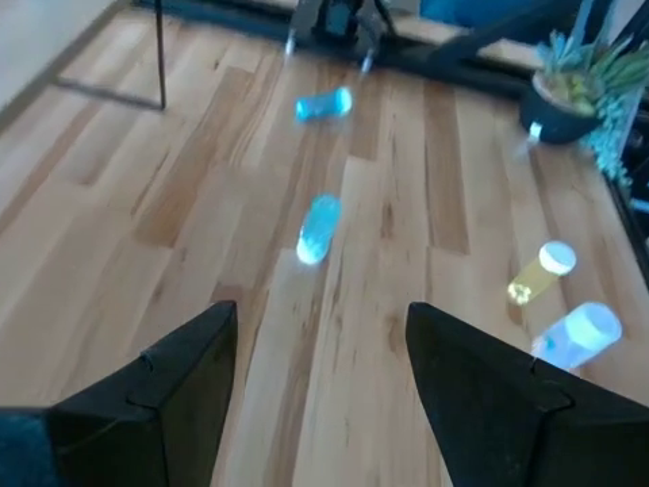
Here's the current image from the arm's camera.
Q: After exchanging the positions of the blue bottle located at (329, 103) and the yellow bottle located at (553, 263), would the camera see the yellow bottle located at (553, 263) as the more distant of the two?
A: yes
Q: If the yellow bottle located at (553, 263) were nudged slightly to the right in the image, would the gap between it and the blue bottle located at (329, 103) in the photo shrink?
A: no
Q: If a background remover erased everything farther away than the nearer of the blue bottle located at (329, 103) and the yellow bottle located at (553, 263), would the blue bottle located at (329, 103) be erased?
A: yes
